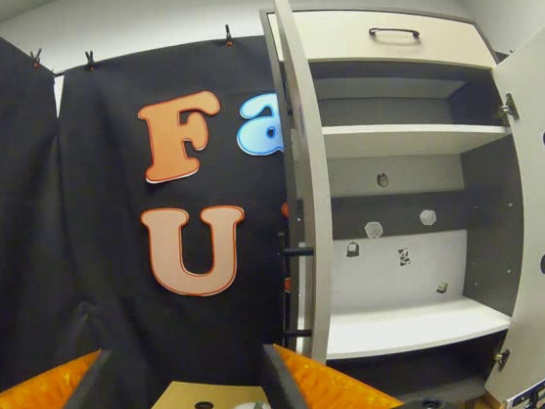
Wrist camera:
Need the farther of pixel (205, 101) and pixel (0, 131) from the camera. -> pixel (205, 101)
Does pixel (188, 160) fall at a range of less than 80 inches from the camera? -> yes
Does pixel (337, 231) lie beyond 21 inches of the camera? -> yes
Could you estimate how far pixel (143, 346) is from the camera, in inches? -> 38.8 inches
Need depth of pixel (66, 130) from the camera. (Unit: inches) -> 36.4 inches
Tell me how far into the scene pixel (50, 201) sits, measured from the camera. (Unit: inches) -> 33.9 inches
